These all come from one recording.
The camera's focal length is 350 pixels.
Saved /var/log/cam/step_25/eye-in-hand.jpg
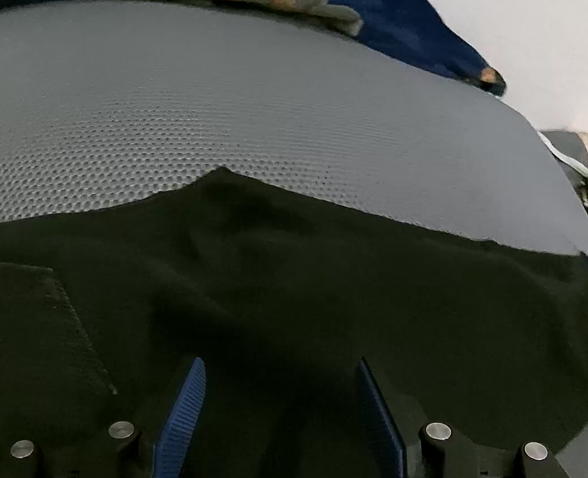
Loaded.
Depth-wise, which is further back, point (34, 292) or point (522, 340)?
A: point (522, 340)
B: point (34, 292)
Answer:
A
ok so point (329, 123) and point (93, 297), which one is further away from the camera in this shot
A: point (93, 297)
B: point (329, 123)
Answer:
B
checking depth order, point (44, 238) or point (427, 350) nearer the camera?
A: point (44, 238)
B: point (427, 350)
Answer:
A
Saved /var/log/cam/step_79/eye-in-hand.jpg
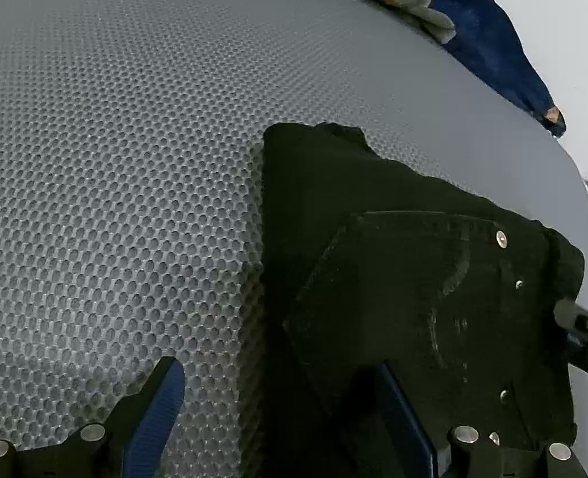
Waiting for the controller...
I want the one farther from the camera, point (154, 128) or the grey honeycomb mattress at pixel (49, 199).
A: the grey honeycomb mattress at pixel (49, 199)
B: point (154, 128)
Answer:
B
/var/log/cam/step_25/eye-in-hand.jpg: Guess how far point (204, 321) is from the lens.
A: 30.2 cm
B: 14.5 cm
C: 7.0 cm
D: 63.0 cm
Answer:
B
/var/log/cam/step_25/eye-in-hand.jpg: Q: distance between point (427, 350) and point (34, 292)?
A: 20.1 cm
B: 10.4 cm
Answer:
A
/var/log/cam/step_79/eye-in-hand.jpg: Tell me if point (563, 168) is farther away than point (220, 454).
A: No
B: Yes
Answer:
B
